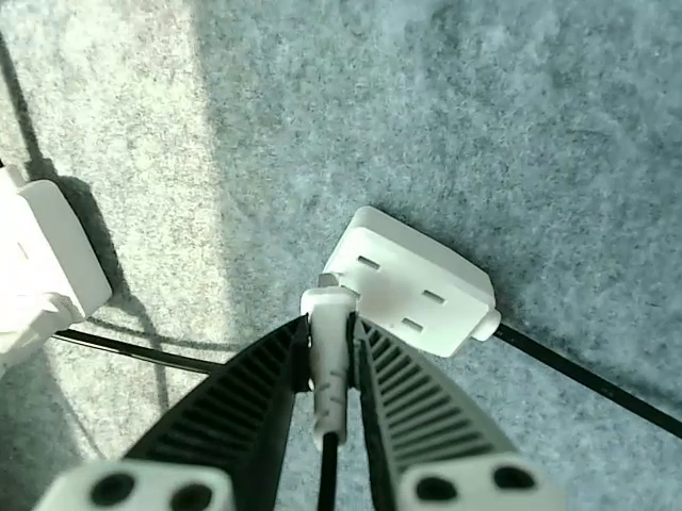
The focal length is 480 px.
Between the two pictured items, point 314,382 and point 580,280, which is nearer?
point 314,382

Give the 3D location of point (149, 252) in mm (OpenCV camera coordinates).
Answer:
(-71, -1, 179)

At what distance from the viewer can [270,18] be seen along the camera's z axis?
0.460 feet

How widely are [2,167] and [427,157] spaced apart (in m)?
0.14

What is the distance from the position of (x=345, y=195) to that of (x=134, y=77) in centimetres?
7.7

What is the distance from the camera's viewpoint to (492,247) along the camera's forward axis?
15.6 centimetres

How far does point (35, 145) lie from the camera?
169mm

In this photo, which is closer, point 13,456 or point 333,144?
point 333,144

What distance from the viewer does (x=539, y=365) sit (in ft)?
0.56

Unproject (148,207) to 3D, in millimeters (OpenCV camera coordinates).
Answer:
(-69, -18, 172)

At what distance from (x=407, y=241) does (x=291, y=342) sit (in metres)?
0.05

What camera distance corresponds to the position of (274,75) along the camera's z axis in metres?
0.15

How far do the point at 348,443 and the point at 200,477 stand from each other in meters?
0.14

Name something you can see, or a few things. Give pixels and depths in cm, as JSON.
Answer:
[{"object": "white outlet block", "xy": [421, 285], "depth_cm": 14.2}, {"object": "white two-prong plug", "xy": [328, 311], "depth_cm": 13.3}]

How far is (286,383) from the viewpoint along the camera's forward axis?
0.11 meters

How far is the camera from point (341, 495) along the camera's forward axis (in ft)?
0.69

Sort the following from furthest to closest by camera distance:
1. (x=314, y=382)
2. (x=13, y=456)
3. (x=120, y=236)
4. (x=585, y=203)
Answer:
(x=13, y=456), (x=120, y=236), (x=585, y=203), (x=314, y=382)

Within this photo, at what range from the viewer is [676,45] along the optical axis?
0.13m
